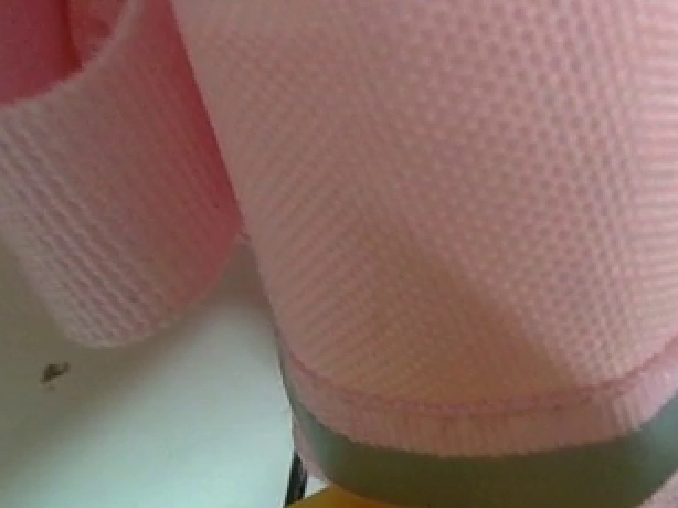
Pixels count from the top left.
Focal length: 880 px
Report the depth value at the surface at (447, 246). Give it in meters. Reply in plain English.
The depth of the surface at (447, 246) is 0.064 meters.
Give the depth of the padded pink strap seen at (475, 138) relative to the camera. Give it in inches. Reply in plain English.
In camera coordinates, the padded pink strap seen at (475, 138) has a depth of 2.3 inches.
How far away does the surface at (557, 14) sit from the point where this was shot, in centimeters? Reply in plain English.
The surface at (557, 14) is at a depth of 5.4 centimeters.
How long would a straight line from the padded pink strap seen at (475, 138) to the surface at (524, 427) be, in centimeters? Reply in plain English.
In the real scene, the padded pink strap seen at (475, 138) and the surface at (524, 427) are separated by 2.7 centimeters, point to point.
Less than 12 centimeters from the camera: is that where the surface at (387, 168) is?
Yes
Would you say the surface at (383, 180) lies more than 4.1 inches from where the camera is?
No
